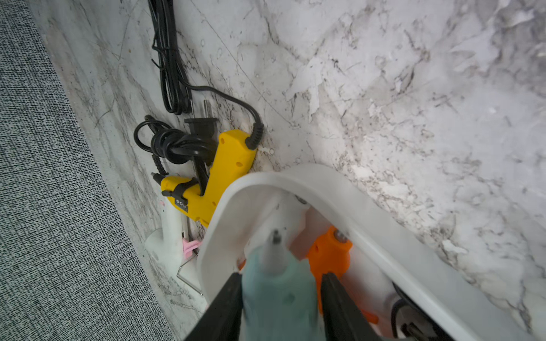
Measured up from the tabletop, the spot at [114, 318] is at 5.3cm.
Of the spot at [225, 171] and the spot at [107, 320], the spot at [107, 320] is higher.
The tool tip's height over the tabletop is 6.9cm.
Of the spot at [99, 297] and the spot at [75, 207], the spot at [75, 207] is lower.
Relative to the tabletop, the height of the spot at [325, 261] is 2.2cm.
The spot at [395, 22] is 0.0cm above the tabletop.
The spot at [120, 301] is 3.2cm above the tabletop.
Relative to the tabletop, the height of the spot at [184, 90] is 0.0cm.
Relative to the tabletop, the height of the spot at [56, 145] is 1.6cm.
